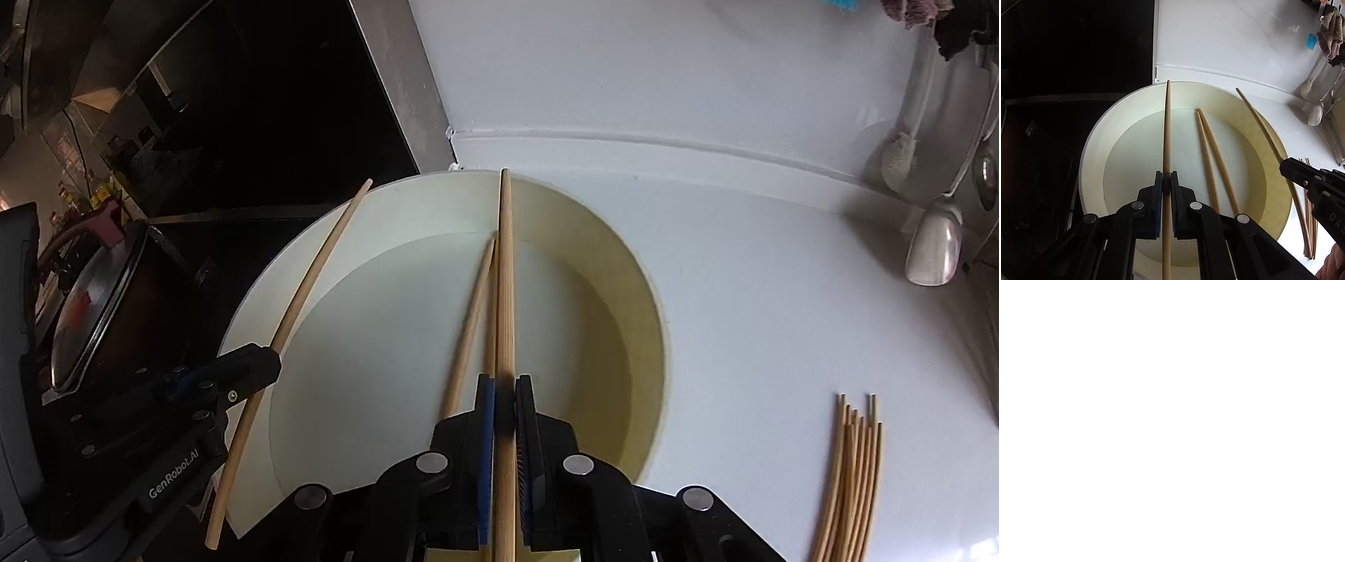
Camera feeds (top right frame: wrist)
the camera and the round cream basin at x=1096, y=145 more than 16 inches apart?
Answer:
No
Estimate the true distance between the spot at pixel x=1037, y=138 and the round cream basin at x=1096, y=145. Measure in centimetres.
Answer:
Close to 13.3 centimetres.
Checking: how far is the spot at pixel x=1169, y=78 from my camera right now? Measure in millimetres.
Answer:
Roughly 363 millimetres from the viewpoint.
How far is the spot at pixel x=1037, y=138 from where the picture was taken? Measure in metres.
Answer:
Its depth is about 0.186 metres.
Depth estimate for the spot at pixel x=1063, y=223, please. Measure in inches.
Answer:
I'd say 6.5 inches.
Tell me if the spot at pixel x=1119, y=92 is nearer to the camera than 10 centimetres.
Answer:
No
